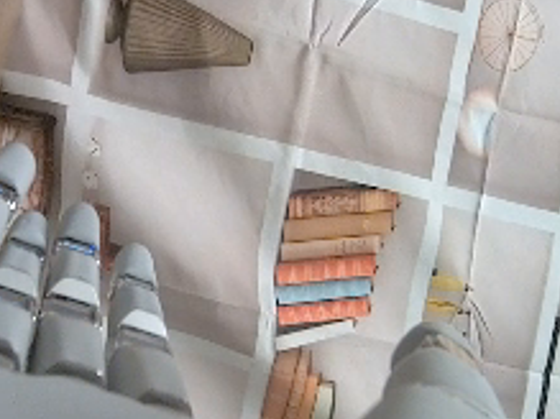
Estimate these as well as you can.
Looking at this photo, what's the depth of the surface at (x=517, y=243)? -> Maybe 624 mm.
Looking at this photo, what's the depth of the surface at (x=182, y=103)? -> Maybe 517 mm.
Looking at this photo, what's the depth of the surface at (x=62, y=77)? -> Maybe 481 mm.
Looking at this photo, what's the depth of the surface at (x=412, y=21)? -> Maybe 580 mm.
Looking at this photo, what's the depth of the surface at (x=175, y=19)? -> Maybe 510 mm.
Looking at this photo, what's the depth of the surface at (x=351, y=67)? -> Maybe 562 mm.
